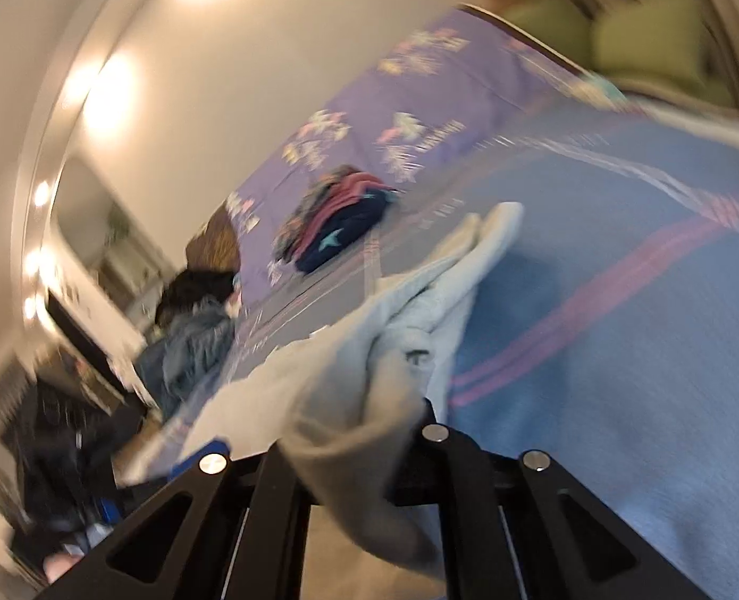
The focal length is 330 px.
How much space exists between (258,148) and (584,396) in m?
1.66

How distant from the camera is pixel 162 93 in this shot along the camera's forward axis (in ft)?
4.19

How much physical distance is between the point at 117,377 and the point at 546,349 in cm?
378.6

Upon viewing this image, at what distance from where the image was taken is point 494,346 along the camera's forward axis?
18.3 centimetres

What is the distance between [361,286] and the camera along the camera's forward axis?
15.04 inches

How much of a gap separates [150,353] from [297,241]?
102.9cm

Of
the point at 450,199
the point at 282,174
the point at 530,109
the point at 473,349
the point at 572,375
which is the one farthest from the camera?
the point at 282,174

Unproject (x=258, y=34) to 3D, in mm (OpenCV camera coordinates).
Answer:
(-541, -1262, 1114)

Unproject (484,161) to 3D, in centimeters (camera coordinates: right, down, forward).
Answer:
(17.7, -21.3, 45.3)

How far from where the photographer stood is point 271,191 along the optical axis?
1.36 meters

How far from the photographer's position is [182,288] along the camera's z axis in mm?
1355

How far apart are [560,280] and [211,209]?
1.83 m

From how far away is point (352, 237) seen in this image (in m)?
0.57

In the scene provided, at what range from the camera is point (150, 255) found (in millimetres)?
3420

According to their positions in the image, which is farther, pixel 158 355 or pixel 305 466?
pixel 158 355

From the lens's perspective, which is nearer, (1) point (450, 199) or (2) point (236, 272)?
(1) point (450, 199)

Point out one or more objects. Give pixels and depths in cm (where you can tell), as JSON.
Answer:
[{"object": "cream garment", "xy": [357, 366]}, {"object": "bedspread", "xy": [617, 366], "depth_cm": 11.7}]

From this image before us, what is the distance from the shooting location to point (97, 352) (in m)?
2.74
